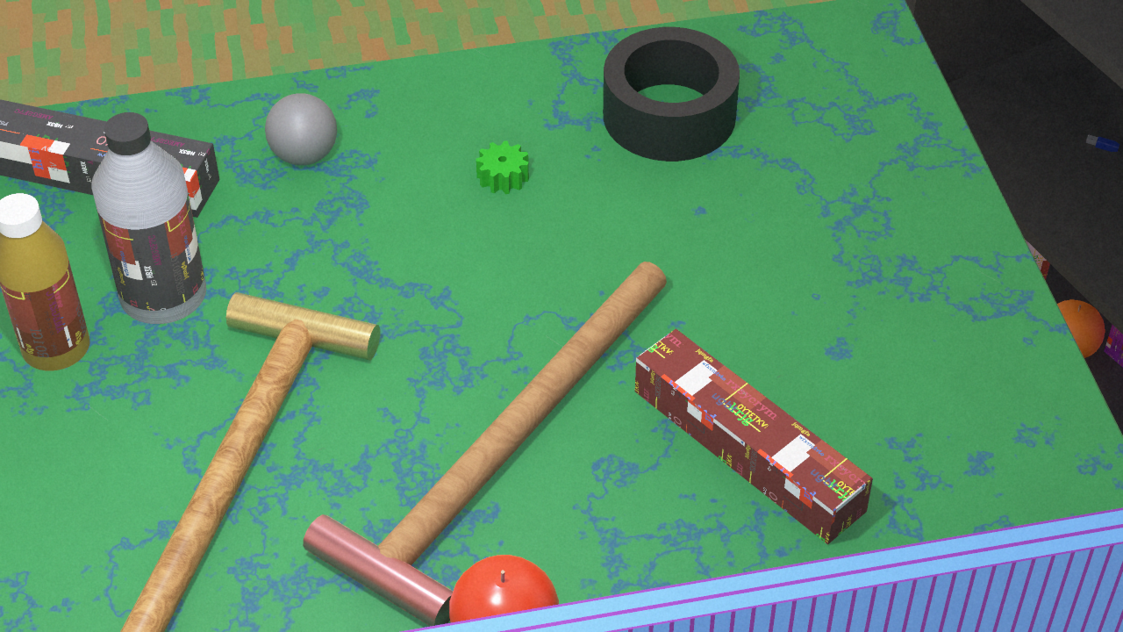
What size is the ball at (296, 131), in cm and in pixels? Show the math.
Physical size ≈ 5.5 cm
Edge pixels: (269, 145), (332, 113)
Apparent size = √((332 - 269)² + (145 - 113)²) = 71 px
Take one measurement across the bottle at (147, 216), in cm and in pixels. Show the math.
Physical size ≈ 6.4 cm
Edge pixels: (102, 228), (191, 206)
Apparent size = √((191 - 102)² + (228 - 206)²) = 92 px
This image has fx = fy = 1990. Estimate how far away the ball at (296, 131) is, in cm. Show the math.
Distance from the camera = focal length × physical size / apparent size = 1990 × 5.5 / 71 = 154.2 cm
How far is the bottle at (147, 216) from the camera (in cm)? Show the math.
Distance from the camera = focal length × physical size / apparent size = 1990 × 6.4 / 92 = 138.4 cm
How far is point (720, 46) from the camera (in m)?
1.609
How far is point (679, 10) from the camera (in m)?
2.988
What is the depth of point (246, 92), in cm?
164.5
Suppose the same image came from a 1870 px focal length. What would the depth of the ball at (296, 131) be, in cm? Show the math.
Distance from the camera = focal length × physical size / apparent size = 1870 × 5.5 / 71 = 144.9 cm
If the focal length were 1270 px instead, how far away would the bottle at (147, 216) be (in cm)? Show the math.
Distance from the camera = focal length × physical size / apparent size = 1270 × 6.4 / 92 = 88.3 cm
